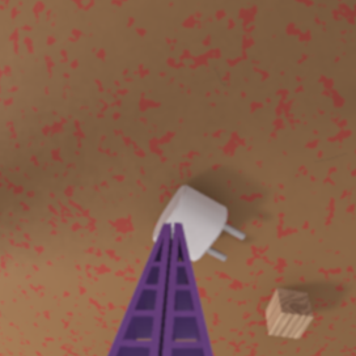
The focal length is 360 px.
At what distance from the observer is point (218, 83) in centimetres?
17.7

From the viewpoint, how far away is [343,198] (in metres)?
0.199

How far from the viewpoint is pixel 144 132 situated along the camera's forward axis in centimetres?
19.3

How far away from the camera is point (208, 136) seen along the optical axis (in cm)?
19.1

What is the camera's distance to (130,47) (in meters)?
0.173

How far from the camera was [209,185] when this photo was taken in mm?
203

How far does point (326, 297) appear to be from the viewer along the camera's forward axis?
0.768 ft

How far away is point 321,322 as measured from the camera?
0.807 feet

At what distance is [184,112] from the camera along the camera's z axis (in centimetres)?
18.6
